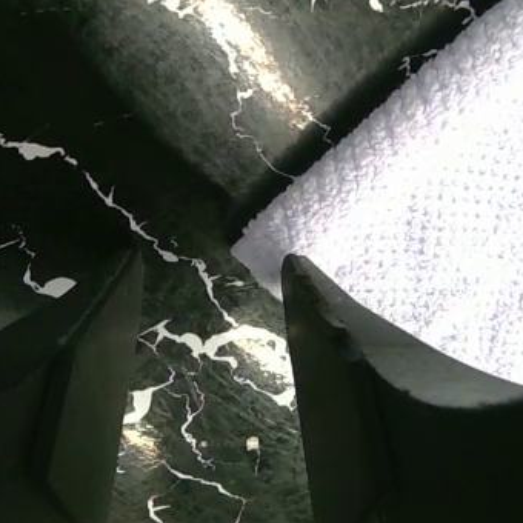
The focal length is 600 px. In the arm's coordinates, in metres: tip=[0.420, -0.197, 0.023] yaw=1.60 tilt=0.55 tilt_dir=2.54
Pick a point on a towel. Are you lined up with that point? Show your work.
Towel: pixel (514, 208)
Going straight down, the gripper lands at: (197, 249)
Gap right in the image ~ 0.098 m
Gap up in the image ~ 0.000 m
Image right, in the arm's axes = (cos(yaw), sin(yaw)) = (cos(1.60), sin(1.60)) = (-0.029, 1.000)
Image up, in the arm's axes = (-sin(yaw), cos(yaw)) = (-1.000, -0.029)
Move = gap right * image right + gap up * image up = 0.098 * (-0.029, 1.000) + 0.000 * (-1.000, -0.029) = (-0.003, 0.098) m
Target = tip + move = (0.420, -0.197) + (-0.003, 0.098) = (0.417, -0.099) m
Length of the move = sqrt((-0.003)**2 + 0.098**2) = 0.098 m
Lined up (within 0.02 m)? 0.098 >= 0.02, so no
